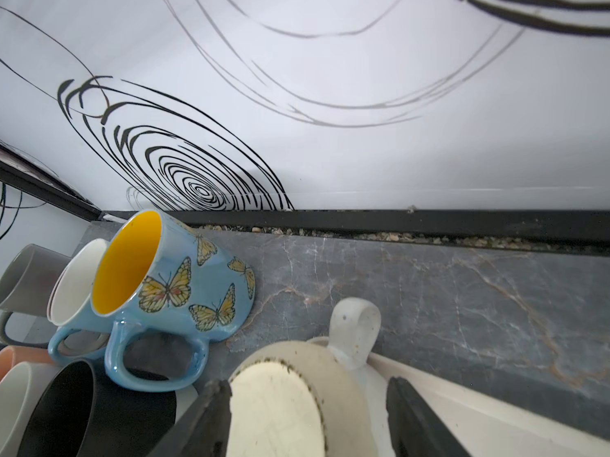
1. Is the handle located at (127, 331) more than 80 mm distant from the gripper fingertips along a straight line? Answer yes or no.
Yes
2. keeping the gripper still, which horizontal direction in the frame should the mug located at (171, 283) go to line up with it?
Right
